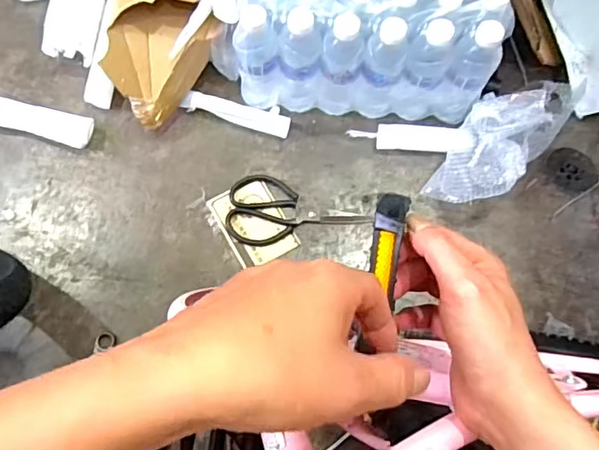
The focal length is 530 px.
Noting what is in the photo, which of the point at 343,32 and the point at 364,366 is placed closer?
the point at 364,366

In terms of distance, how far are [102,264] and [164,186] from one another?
0.147 metres

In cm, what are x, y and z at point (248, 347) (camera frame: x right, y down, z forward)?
(-2.0, 4.8, 21.8)

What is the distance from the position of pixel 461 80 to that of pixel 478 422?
537mm

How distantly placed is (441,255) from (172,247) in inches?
21.53

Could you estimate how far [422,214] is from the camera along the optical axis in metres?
0.835

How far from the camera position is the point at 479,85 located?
2.466ft

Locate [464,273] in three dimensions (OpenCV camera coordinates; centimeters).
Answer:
(9.8, 2.8, 32.1)

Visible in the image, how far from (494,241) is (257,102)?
0.431 m

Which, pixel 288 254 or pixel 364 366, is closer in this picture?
pixel 364 366

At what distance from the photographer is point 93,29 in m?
0.862

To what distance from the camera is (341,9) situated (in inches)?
26.88

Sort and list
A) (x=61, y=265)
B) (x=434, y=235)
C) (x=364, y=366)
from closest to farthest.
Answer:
(x=364, y=366) → (x=434, y=235) → (x=61, y=265)

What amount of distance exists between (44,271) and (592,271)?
31.70 inches

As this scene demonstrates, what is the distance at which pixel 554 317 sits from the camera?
2.580ft

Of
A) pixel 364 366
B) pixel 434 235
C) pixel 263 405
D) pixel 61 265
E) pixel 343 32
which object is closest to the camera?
pixel 263 405

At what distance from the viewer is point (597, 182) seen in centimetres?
83.8

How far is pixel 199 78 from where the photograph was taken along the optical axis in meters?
0.866

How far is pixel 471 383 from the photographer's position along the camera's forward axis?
1.039 feet

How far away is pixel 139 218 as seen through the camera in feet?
2.673

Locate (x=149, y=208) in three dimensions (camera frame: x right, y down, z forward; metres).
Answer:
(-0.230, -0.027, 0.821)

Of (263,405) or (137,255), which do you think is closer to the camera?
(263,405)

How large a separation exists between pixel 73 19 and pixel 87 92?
5.36 inches
